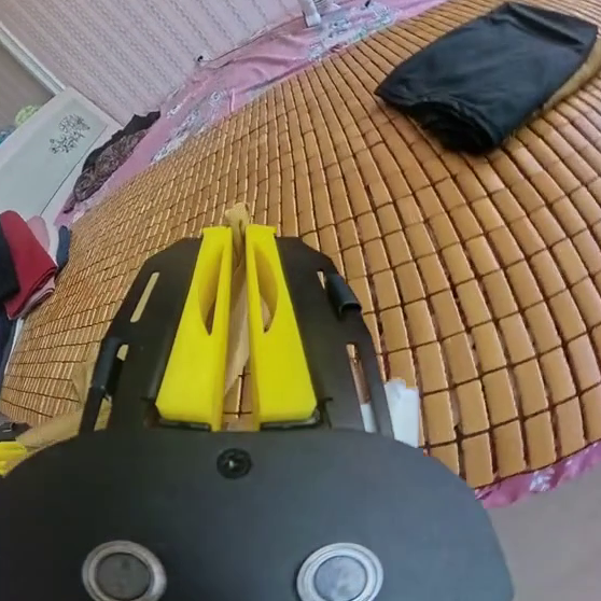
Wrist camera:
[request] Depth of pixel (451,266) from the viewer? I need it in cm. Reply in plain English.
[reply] Pixel (451,266) is at a depth of 28.5 centimeters.
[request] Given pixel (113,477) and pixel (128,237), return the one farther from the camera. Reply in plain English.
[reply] Of pixel (113,477) and pixel (128,237), the one with the larger depth is pixel (128,237).
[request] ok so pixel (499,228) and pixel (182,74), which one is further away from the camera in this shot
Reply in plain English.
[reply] Comparing how far pixel (499,228) and pixel (182,74) are from the camera, the farther is pixel (182,74).
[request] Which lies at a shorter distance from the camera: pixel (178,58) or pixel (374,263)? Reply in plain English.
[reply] Checking pixel (178,58) against pixel (374,263), the one with less depth is pixel (374,263).
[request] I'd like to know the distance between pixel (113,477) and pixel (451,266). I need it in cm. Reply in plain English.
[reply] distance from pixel (113,477) to pixel (451,266) is roughly 30.7 centimeters
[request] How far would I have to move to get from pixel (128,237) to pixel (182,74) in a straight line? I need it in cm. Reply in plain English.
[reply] Measured in 3D, the distance from pixel (128,237) to pixel (182,74) is 164.5 centimeters.
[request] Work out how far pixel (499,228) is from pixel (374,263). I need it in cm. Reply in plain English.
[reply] Straight-line distance, pixel (499,228) to pixel (374,263): 13.8 centimeters.
